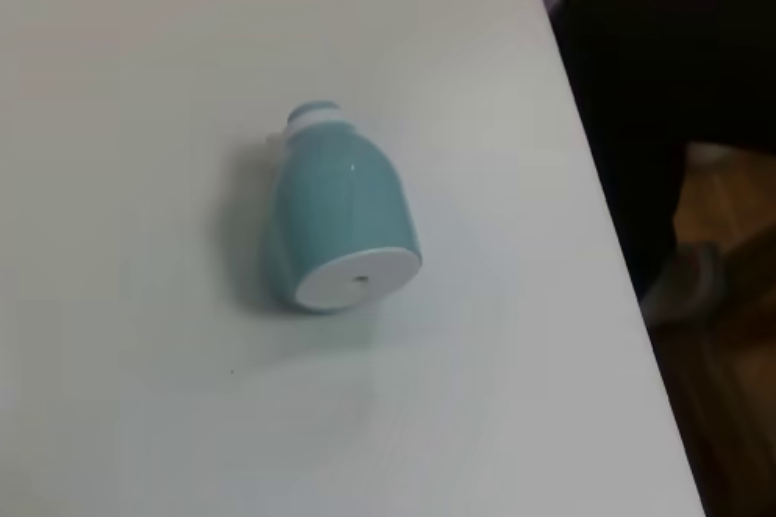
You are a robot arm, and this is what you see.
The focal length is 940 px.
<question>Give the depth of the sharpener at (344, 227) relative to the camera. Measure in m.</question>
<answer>0.400 m</answer>
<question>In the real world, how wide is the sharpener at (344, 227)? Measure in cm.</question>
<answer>6.7 cm</answer>
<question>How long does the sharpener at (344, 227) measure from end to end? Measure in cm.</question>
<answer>9.4 cm</answer>
